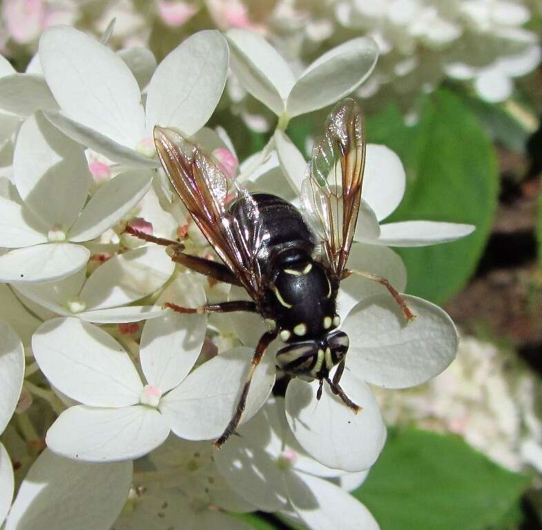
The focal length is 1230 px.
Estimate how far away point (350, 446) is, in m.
0.086
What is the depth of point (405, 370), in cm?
8.7
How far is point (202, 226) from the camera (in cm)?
8.7
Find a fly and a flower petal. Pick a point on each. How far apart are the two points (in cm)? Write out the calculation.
Fly: at (278, 248), depth ≈ 8.9 cm
Flower petal: at (92, 85), depth ≈ 8.7 cm
Gap across the image ≈ 1.7 cm
Depth gap = 8.9 - 8.7 = 0.2 cm
Distance = √(gap across the image² + depth gap²) = √(1.7² + 0.2²) = 1.7 cm
